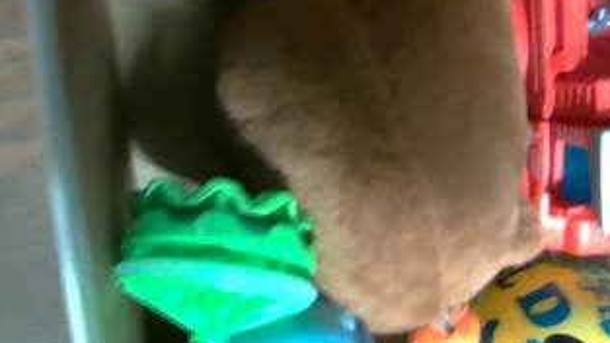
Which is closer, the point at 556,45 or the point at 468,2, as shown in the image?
the point at 468,2

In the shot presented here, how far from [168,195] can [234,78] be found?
32 millimetres

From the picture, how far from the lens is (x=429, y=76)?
0.491ft

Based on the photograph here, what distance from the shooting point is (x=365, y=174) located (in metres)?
0.148

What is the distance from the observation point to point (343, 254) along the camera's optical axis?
154mm

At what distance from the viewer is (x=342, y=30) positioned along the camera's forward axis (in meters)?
0.147

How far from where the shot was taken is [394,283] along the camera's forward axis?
161 mm

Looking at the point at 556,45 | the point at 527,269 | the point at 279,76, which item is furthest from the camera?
the point at 527,269

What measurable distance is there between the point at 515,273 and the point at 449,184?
2.42 inches

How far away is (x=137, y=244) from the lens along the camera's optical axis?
0.145 meters

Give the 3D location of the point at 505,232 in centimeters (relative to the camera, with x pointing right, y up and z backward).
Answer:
(4.9, -1.5, -16.6)

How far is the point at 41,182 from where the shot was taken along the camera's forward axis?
0.214 m

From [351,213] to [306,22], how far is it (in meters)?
0.045

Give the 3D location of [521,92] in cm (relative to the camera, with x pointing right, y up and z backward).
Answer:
(5.2, 2.0, -16.3)

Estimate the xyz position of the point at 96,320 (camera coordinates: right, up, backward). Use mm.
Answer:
(-41, -29, -121)

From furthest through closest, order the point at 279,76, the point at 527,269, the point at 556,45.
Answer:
the point at 527,269
the point at 556,45
the point at 279,76

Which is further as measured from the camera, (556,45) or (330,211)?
(556,45)

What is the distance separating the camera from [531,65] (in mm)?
184

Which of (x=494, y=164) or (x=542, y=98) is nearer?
(x=494, y=164)

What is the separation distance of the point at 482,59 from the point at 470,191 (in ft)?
0.102

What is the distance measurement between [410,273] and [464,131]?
1.44 inches

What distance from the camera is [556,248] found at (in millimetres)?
195
